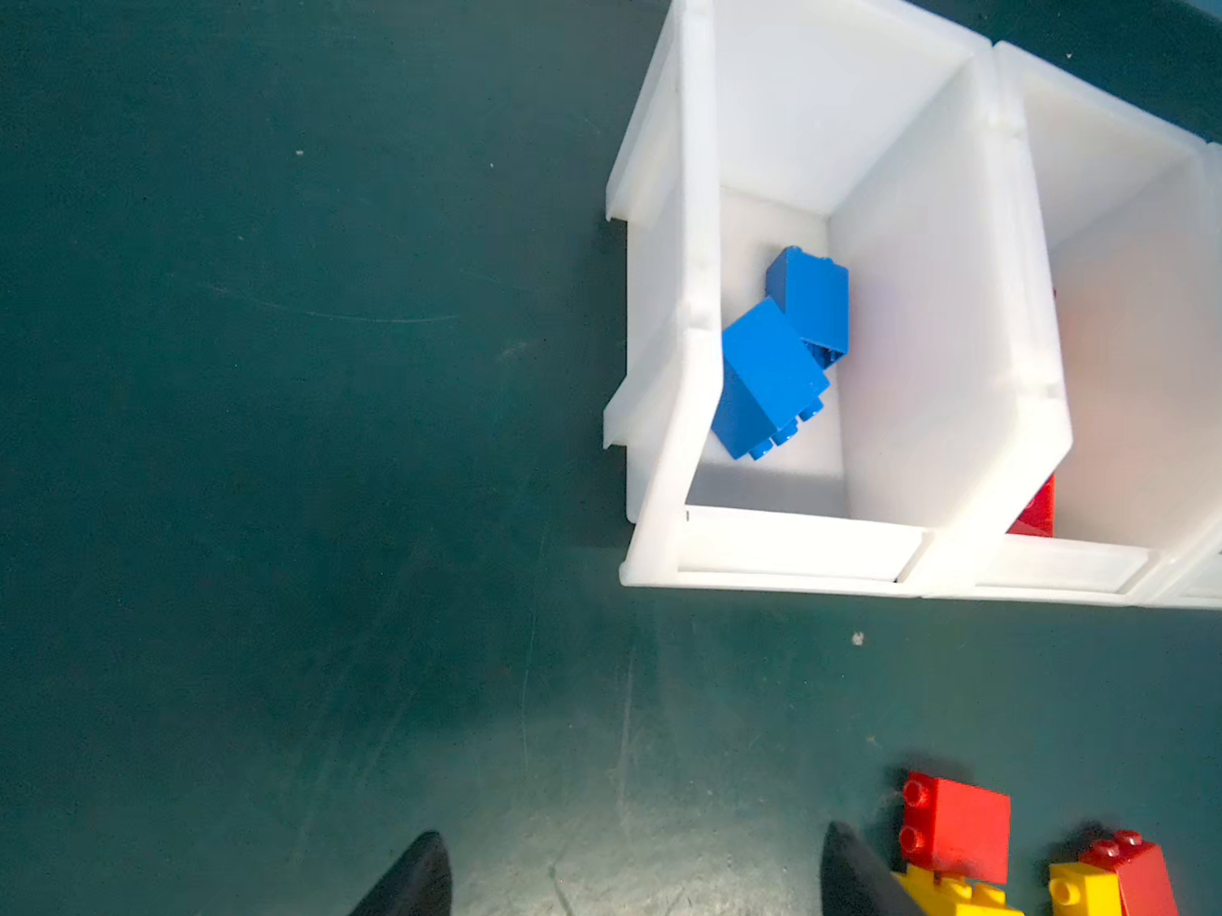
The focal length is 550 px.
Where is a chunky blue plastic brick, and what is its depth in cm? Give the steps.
Location: (807, 282)
Opposite edges: (784, 250), (848, 339)
Size in pixels = √((848 - 784)² + (339 - 250)²) = 110 px
Actual size ≈ 4.3 cm
Distance from the camera = focal length · actual size / size in pixels = 550 · 4.3 / 110 = 21.5 cm
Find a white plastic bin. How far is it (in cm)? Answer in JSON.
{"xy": [818, 130], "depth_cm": 21.6}
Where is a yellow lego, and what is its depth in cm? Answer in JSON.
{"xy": [1084, 888], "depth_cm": 22.7}
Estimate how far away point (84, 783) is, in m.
0.142
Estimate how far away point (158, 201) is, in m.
0.171
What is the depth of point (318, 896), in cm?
15.4
